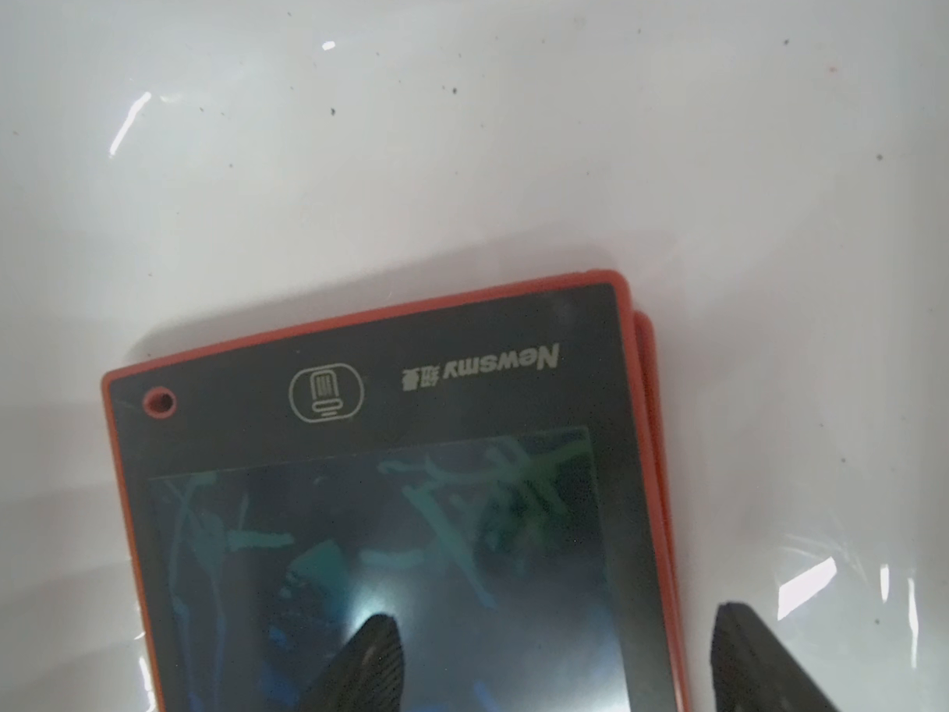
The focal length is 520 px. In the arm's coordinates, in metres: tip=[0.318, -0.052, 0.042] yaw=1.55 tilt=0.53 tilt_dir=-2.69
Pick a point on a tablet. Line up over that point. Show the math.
Tablet: at (411, 462)
Where the gripper would land: (525, 593)
Offset right in the picture ≈ -0.025 m
Offset up in the picture ≈ 0.024 m
Picture right, in the arm's axes = (cos(yaw), sin(yaw)) = (cos(1.55), sin(1.55)) = (0.021, 1.000)
Picture up, in the arm's axes = (-sin(yaw), cos(yaw)) = (-1.000, 0.021)
Move = offset right × picture right + offset up × picture up = -0.025 × (0.021, 1.000) + 0.024 × (-1.000, 0.021) = (-0.025, -0.024) m
Target = tip + move = (0.318, -0.052) + (-0.025, -0.024) = (0.293, -0.076) m
Distance to move = √((-0.025)² + (-0.024)²) = 0.035 m
Lined up before the move (within 0.02 m)? 0.035 ≥ 0.02, so no
